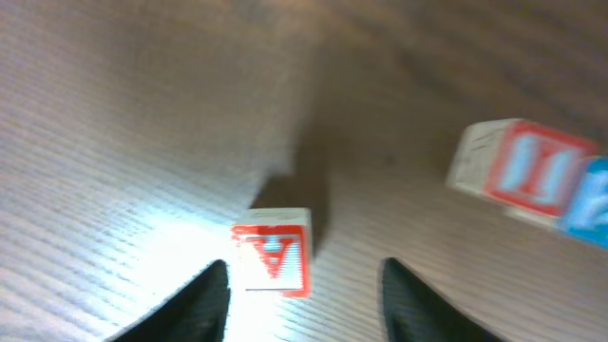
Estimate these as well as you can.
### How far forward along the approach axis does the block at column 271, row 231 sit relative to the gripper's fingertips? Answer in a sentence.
The forward offset of the block at column 271, row 231 from the gripper's fingertips along the tool axis is 0.025 meters.

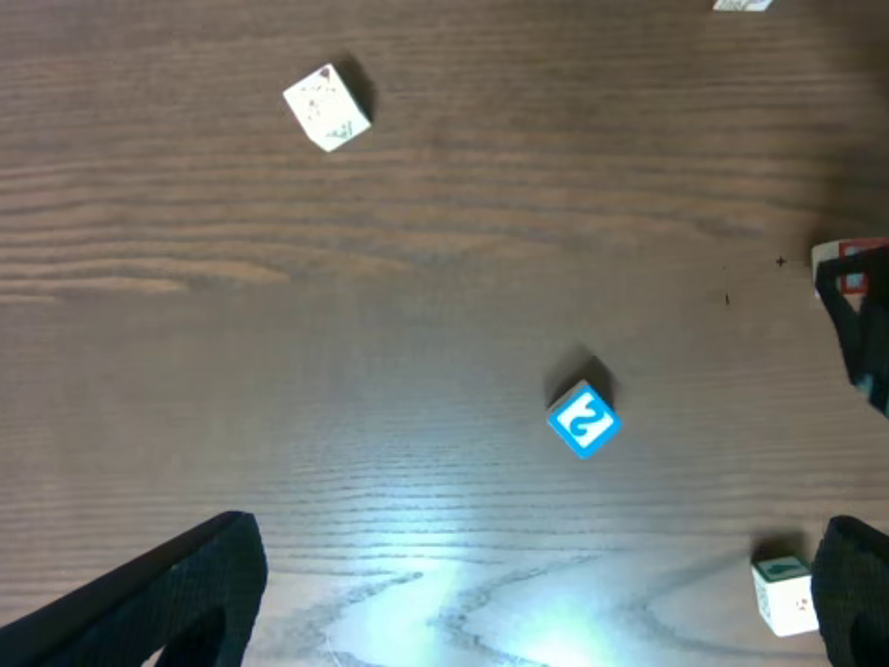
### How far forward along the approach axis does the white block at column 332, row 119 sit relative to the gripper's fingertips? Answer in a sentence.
The forward offset of the white block at column 332, row 119 from the gripper's fingertips along the tool axis is 0.267 meters.

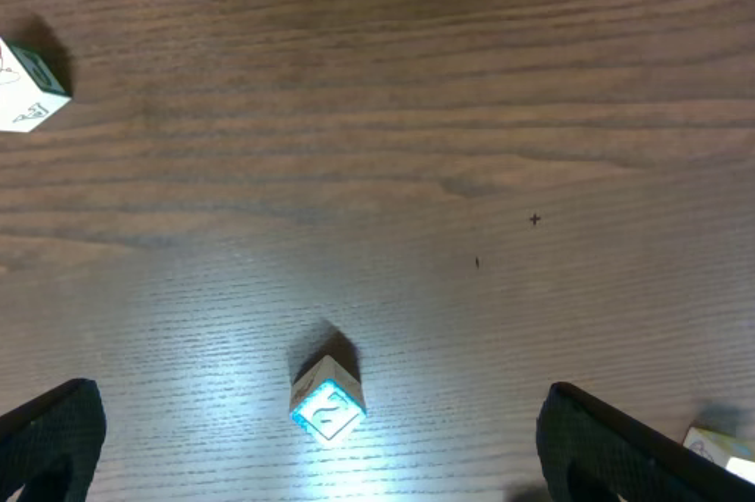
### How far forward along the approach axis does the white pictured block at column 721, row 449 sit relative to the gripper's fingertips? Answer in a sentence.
The forward offset of the white pictured block at column 721, row 449 from the gripper's fingertips along the tool axis is 0.109 meters.

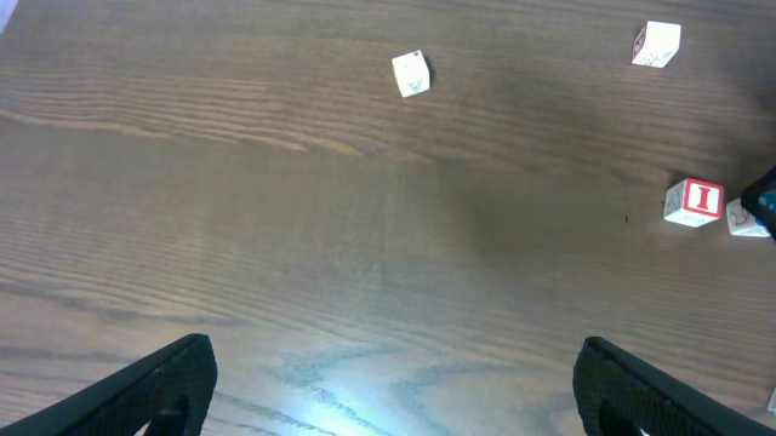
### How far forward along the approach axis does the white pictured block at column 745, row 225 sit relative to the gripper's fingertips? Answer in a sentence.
The forward offset of the white pictured block at column 745, row 225 from the gripper's fingertips along the tool axis is 0.231 meters.

